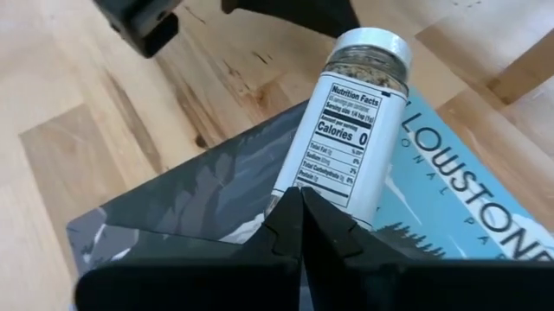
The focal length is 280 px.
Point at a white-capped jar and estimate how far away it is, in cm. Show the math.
Pixel: (338, 160)
Edges: (304, 115), (394, 140)
Span in the image = sqrt((394 - 304)**2 + (140 - 115)**2) = 93 px
Real span ~ 3.7 cm
Depth = focal length * real span / span in the image = 280 * 3.7 / 93 = 11.1 cm
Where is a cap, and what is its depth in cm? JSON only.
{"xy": [374, 37], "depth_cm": 12.3}
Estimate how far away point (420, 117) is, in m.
0.158
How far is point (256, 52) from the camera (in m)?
0.178
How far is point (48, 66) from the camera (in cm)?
17.4
